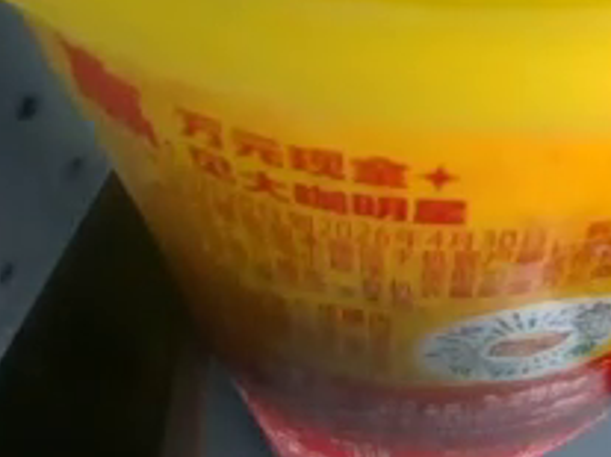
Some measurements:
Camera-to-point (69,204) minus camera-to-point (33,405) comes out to 13 cm.
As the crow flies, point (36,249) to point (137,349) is 13 cm.
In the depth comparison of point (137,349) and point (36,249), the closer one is point (137,349).
